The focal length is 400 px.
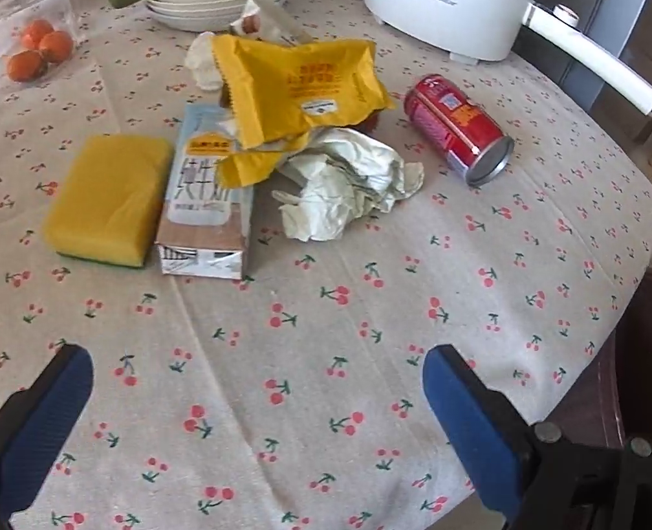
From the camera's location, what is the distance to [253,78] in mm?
207

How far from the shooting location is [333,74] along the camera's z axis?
245mm

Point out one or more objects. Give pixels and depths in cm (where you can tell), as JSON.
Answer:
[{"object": "yellow wrapper", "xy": [302, 86], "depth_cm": 23.6}, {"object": "red can", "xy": [458, 129], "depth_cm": 26.9}, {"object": "carton", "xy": [205, 197], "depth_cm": 20.8}, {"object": "long handle", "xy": [595, 59]}, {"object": "yellow sponge", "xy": [109, 197], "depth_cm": 20.3}, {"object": "crumpled white paper", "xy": [348, 184], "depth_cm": 24.9}]

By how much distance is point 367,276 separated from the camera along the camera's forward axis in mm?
245

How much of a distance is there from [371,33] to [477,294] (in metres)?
0.340

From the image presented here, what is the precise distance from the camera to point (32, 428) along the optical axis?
0.210 ft

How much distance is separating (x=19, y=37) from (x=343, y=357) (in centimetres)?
43.8

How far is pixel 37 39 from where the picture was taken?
293 mm

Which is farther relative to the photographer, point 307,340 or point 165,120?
point 165,120

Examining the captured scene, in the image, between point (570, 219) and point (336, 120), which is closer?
point (336, 120)

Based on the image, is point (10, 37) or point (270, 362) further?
point (10, 37)

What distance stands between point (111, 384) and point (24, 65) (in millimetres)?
325

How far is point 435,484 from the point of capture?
0.193 meters

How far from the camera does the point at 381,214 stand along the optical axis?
27.2 cm

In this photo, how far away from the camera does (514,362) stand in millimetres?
226

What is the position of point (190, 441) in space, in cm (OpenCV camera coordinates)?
(-6.4, 8.9, 17.6)

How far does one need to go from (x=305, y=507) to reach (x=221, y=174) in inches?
7.00

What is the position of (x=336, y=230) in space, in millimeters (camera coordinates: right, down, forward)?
(6, -21, 240)
